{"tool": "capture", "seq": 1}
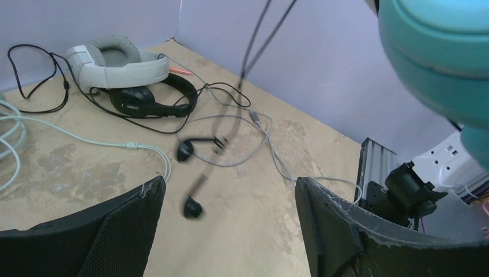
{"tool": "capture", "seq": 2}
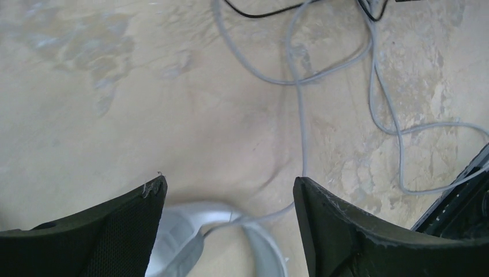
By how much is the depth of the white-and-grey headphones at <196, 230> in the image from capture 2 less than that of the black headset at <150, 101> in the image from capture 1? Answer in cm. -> 27.7cm
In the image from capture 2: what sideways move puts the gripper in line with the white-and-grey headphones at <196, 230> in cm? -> left: 3.9cm
